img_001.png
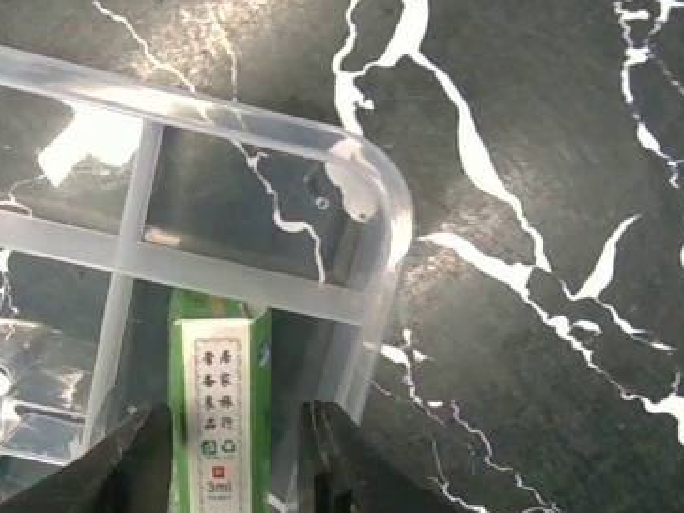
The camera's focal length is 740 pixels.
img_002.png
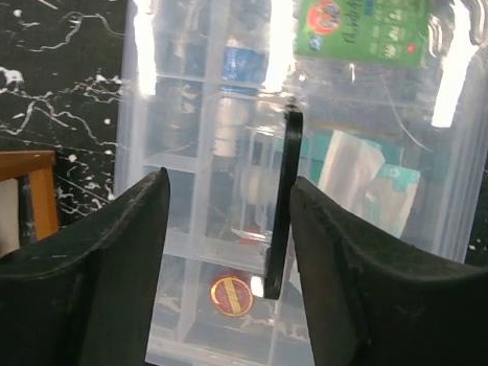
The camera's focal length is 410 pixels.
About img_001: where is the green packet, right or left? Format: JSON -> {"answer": "left"}
